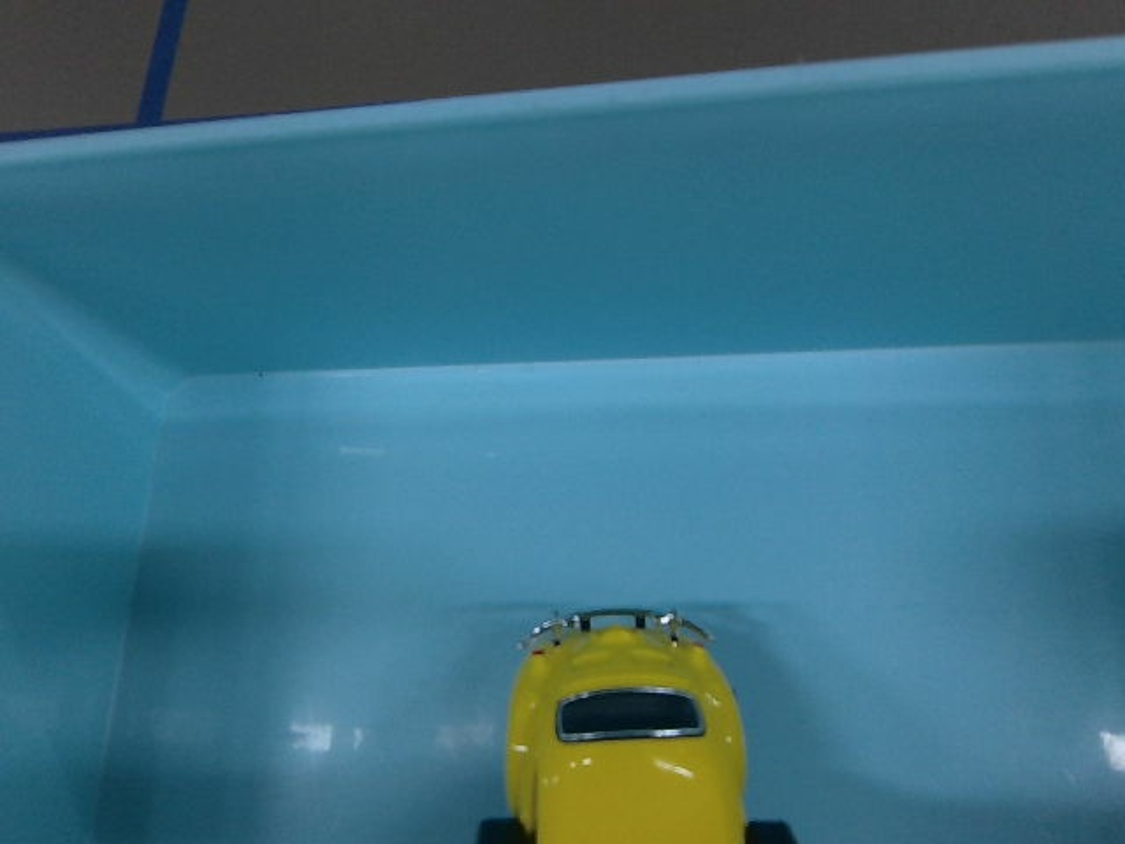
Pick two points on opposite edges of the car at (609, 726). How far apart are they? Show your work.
Real size ≈ 4.4 cm
Edges: (508, 726), (740, 726)
Size in pixels = 740 - 508 = 232 px
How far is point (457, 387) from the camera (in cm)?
23.9
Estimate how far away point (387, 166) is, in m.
0.155
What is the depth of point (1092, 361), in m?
0.212
